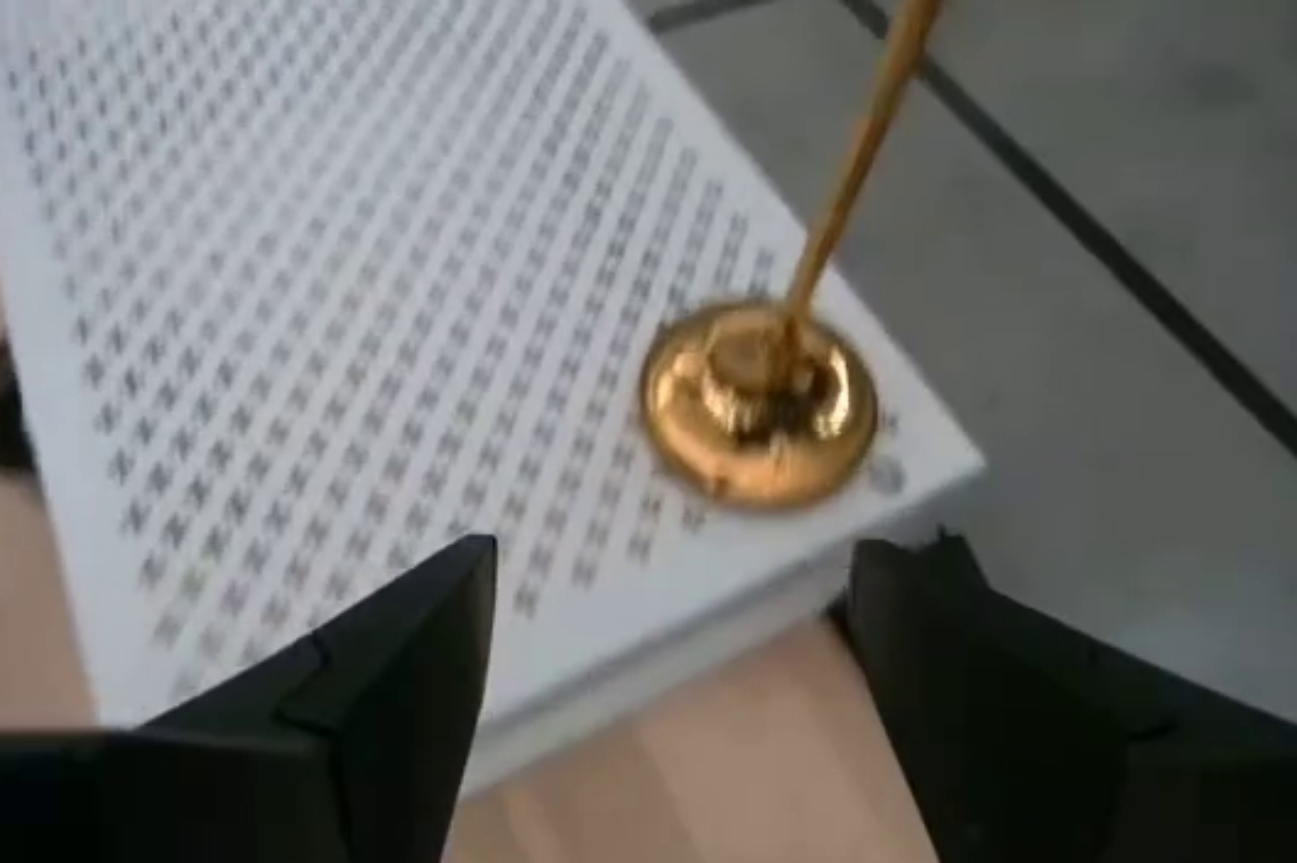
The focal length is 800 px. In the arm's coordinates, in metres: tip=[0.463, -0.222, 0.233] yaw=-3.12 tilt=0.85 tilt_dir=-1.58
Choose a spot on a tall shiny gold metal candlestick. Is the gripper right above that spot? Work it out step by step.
Tall shiny gold metal candlestick: at (761, 395)
Where the gripper would land: (611, 766)
Offset right in the image ≈ 0.033 m
Offset up in the image ≈ 0.074 m
Image right, in the arm's axes = (cos(yaw), sin(yaw)) = (cos(-3.12), sin(-3.12)) = (-1.000, -0.022)
Image up, in the arm's axes = (-sin(yaw), cos(yaw)) = (0.022, -1.000)
Move = offset right × image right + offset up × image up = 0.033 × (-1.000, -0.022) + 0.074 × (0.022, -1.000) = (-0.031, -0.075) m
Goal = tip + move = (0.463, -0.222) + (-0.031, -0.075) = (0.432, -0.297) m
Distance to move = √((-0.031)² + (-0.075)²) = 0.081 m
Lined up (within 0.02 m)? 0.081 ≥ 0.02, so no
